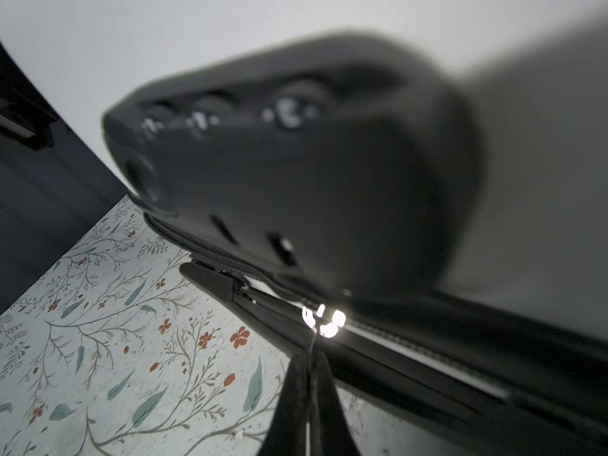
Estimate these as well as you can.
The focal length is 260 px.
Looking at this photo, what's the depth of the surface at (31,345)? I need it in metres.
0.322 m, roughly.

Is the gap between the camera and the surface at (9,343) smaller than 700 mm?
yep

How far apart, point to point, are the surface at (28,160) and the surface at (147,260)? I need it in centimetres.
Best guess: 34.4 cm.

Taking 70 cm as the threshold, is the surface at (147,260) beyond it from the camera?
nope

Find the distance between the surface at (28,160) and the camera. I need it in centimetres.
46.4 cm or so.

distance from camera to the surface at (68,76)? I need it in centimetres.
Its depth is about 10.2 cm.

